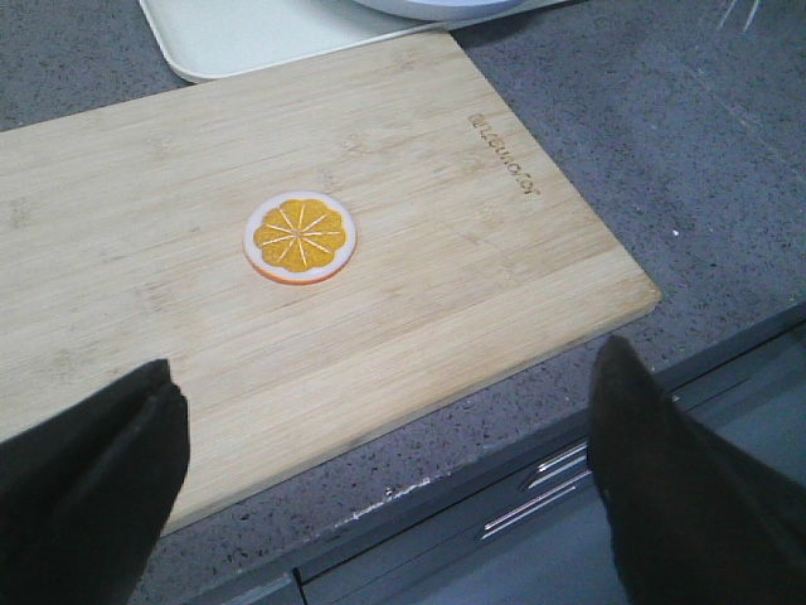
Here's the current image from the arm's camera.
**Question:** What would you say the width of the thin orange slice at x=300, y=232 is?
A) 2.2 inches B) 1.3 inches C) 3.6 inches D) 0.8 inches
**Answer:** A

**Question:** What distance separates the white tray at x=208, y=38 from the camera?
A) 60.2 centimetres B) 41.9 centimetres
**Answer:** B

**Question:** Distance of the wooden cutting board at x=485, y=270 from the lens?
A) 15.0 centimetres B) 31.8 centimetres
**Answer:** B

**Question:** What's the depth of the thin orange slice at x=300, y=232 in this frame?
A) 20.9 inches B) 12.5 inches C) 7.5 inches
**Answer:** B

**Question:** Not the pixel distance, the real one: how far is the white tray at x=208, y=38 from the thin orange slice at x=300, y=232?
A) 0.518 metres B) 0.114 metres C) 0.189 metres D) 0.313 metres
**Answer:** C

